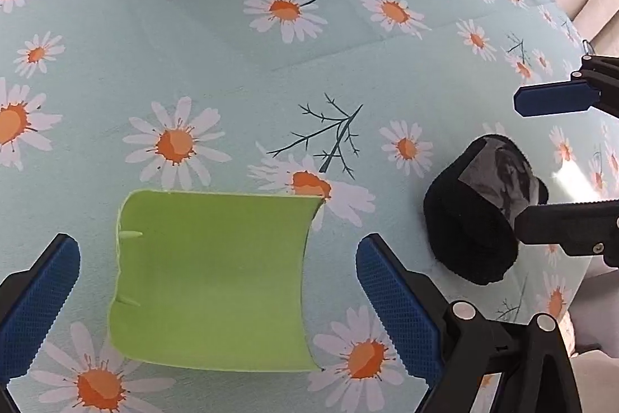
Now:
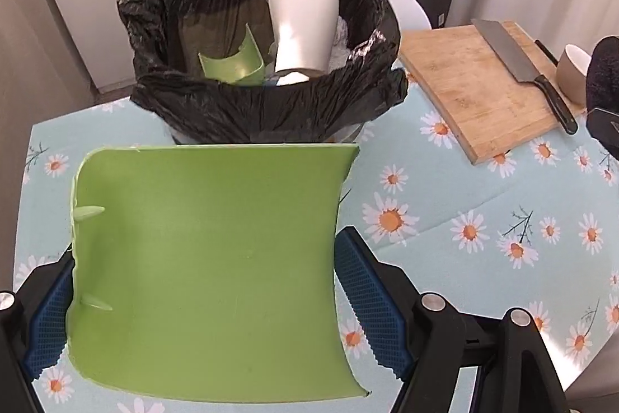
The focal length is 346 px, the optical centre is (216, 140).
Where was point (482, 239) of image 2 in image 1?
[491, 50]
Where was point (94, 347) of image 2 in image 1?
on the gripper
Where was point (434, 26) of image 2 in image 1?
out of view
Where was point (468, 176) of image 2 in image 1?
out of view
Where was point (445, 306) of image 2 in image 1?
on the gripper
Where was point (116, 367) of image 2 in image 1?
on the gripper
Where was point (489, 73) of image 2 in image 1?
out of view
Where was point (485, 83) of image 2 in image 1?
out of view
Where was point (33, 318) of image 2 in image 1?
on the gripper
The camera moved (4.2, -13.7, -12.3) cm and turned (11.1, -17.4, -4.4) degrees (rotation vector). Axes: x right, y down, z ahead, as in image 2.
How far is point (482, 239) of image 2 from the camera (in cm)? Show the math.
Same point in image 1: (491, 50)
Lens distortion: too large to triangulate
Depth by eye ≈ 29.5 cm
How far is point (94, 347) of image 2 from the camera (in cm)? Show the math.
Same point in image 1: it moves with the camera, so can't triangulate
Depth by eye ≈ 7.8 cm
